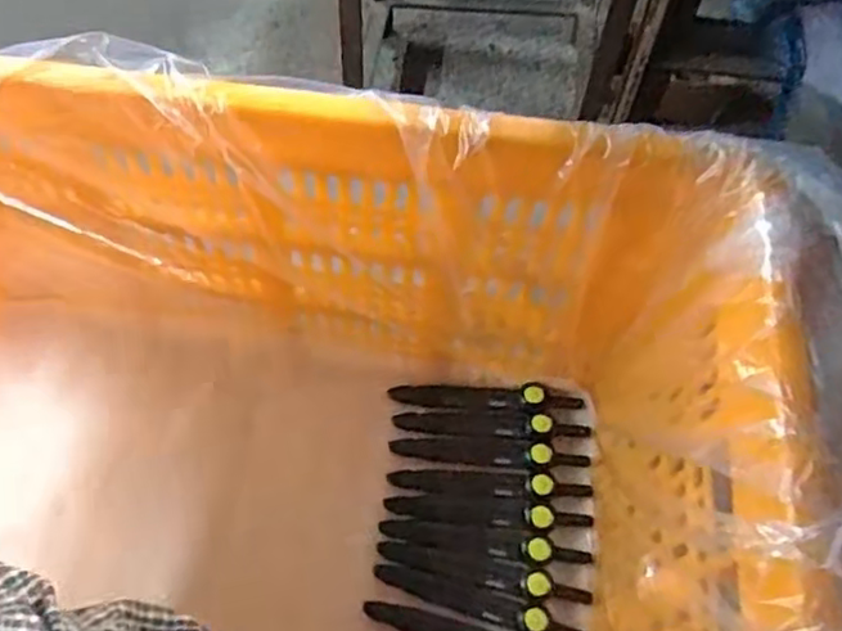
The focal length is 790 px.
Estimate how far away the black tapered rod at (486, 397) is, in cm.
54.9
